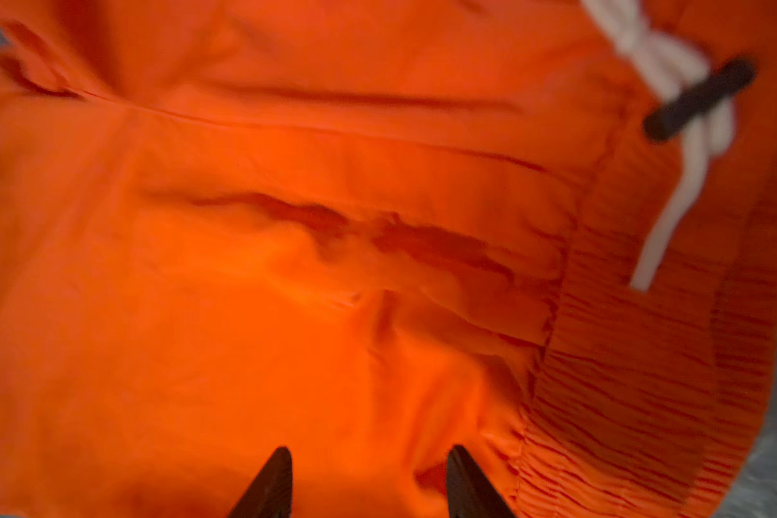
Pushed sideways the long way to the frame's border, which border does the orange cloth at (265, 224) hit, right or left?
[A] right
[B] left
A

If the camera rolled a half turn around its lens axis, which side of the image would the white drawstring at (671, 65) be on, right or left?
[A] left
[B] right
A

